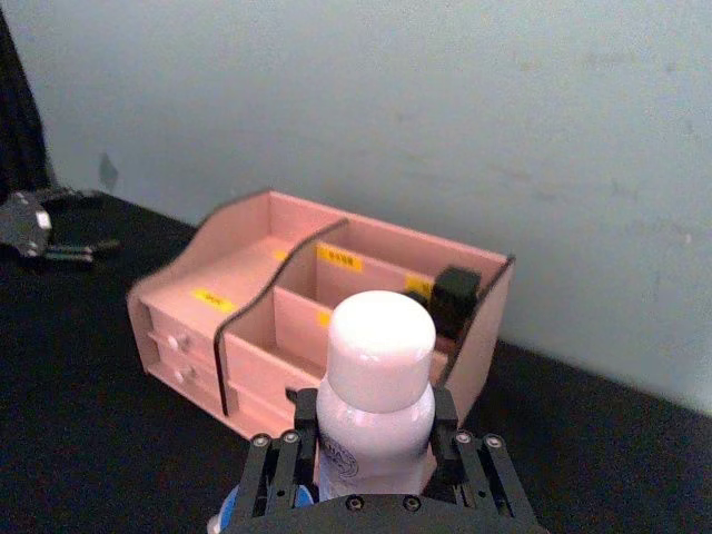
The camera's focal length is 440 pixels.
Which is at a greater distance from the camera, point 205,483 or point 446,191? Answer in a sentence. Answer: Point 446,191 is farther.
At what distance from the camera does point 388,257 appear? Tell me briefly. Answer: About 0.429 m.
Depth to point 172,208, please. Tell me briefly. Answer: Roughly 0.763 m.
